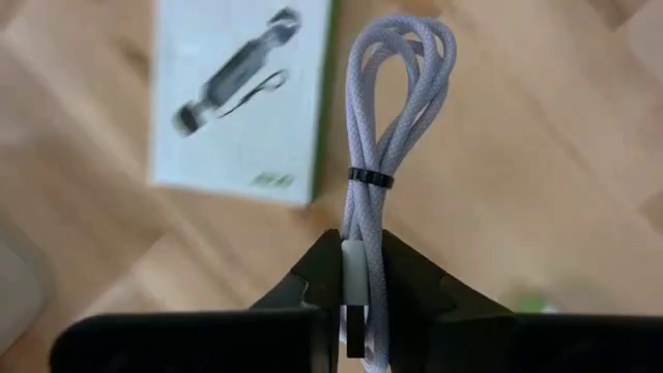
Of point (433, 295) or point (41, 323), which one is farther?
point (41, 323)

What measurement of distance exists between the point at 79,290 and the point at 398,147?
0.732 ft

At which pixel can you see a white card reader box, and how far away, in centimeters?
(243, 93), 15.2 centimeters

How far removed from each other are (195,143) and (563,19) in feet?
0.56

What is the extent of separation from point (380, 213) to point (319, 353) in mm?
50

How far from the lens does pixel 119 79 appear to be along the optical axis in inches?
6.94

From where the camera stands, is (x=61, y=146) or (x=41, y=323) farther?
(x=41, y=323)

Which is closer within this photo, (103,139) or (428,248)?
(428,248)

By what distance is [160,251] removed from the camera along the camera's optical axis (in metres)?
0.19

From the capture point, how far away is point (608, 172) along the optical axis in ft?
0.47

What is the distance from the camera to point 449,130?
151mm

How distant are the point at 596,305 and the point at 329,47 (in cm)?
17.0

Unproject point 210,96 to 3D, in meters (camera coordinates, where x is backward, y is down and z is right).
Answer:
(-0.155, -0.043, -0.057)

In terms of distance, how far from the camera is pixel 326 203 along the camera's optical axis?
0.17 metres

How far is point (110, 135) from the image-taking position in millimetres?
183

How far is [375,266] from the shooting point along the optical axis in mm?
83

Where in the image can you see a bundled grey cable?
(388, 135)

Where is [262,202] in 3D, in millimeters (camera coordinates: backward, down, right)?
(-173, 7, -37)

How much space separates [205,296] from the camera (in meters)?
0.19
